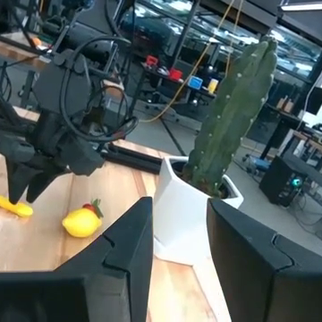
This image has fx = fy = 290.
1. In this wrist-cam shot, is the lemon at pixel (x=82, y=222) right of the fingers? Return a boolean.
false
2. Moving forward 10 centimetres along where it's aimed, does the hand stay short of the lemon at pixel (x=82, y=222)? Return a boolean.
true
